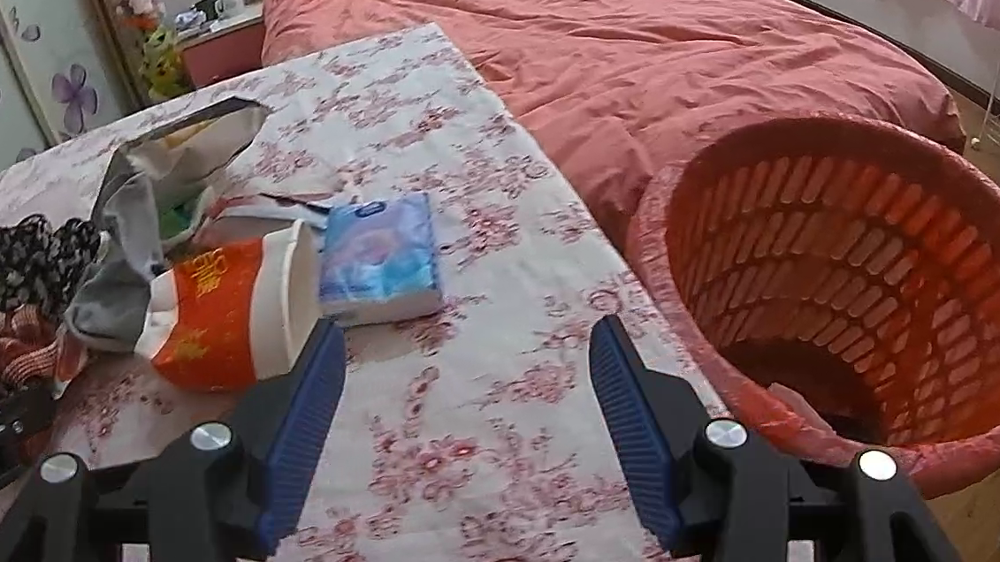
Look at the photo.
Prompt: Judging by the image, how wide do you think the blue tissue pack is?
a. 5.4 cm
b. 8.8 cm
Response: a

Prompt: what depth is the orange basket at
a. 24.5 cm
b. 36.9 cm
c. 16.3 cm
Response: b

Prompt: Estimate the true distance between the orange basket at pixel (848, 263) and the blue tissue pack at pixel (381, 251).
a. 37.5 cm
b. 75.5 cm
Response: a

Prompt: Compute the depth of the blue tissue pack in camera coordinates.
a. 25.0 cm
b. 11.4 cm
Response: a

